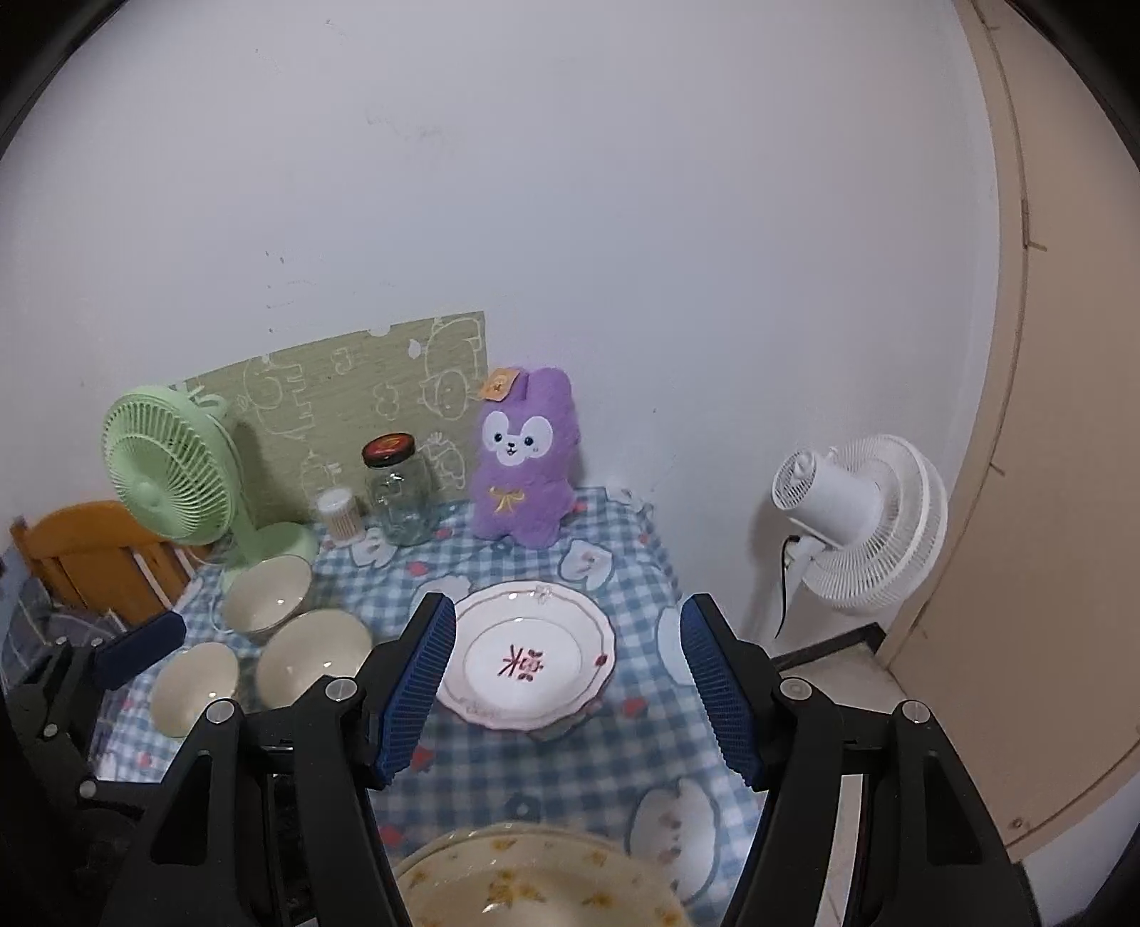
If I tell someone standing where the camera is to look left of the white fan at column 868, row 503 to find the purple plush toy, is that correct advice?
Yes.
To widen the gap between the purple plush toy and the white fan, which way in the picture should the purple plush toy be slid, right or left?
Left.
